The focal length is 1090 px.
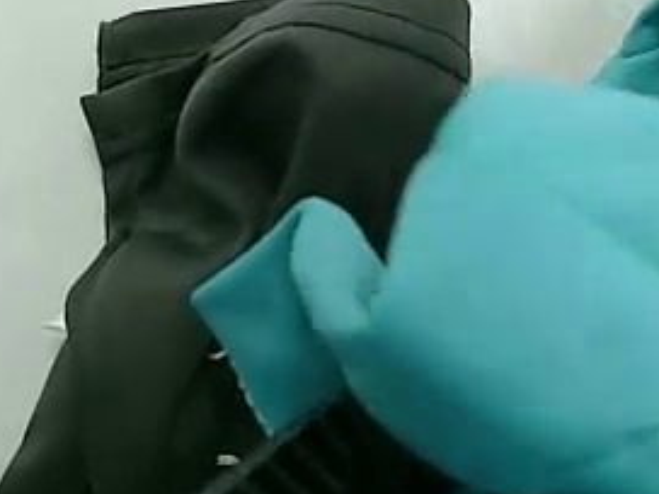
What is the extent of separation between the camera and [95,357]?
257 millimetres

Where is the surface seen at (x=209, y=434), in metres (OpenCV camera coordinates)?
(-0.028, 0.044, 0.265)

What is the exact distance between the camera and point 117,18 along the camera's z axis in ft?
1.015

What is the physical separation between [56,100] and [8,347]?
7.0cm

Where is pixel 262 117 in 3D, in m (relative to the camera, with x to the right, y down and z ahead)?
(-0.015, -0.029, 0.250)

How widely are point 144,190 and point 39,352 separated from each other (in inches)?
2.41

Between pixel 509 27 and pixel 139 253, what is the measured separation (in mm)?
103

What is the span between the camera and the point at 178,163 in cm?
27.0

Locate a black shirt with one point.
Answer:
[180, 328]

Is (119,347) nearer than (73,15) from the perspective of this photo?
Yes

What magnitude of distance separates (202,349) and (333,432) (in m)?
0.141

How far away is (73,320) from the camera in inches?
10.54

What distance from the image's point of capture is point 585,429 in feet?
0.324

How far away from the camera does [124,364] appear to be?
0.833ft

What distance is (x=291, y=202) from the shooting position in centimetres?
24.7

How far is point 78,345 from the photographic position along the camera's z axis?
262 mm

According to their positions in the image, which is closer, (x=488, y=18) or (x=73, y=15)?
(x=488, y=18)
